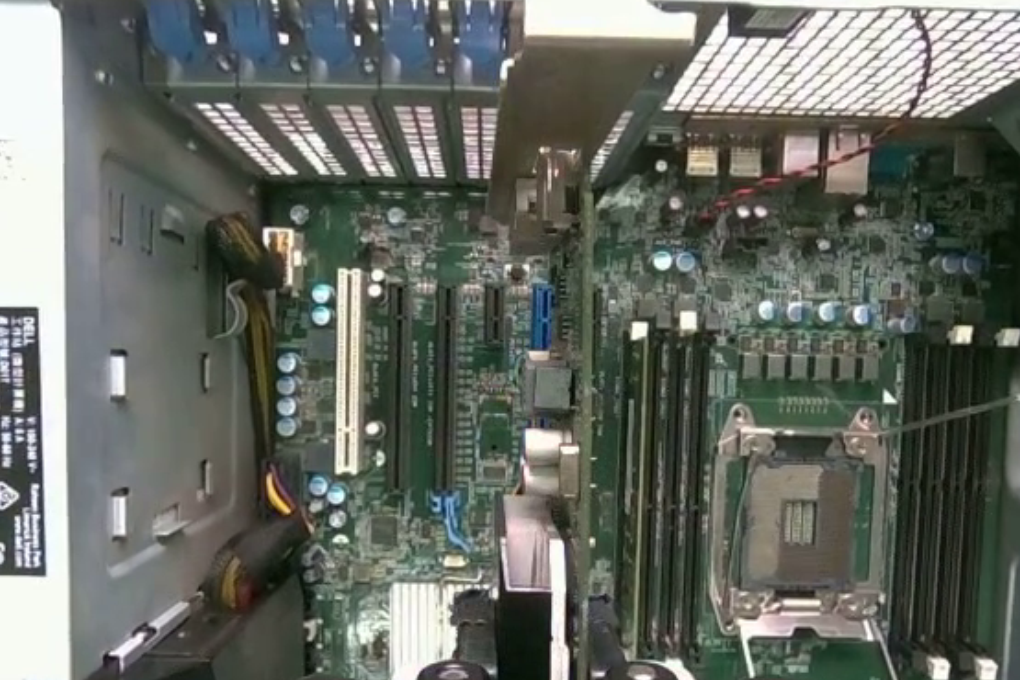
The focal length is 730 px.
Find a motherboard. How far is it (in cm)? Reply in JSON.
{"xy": [776, 351], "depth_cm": 31.2}
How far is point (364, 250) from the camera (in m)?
0.309
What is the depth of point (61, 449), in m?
0.171
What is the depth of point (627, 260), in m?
0.310
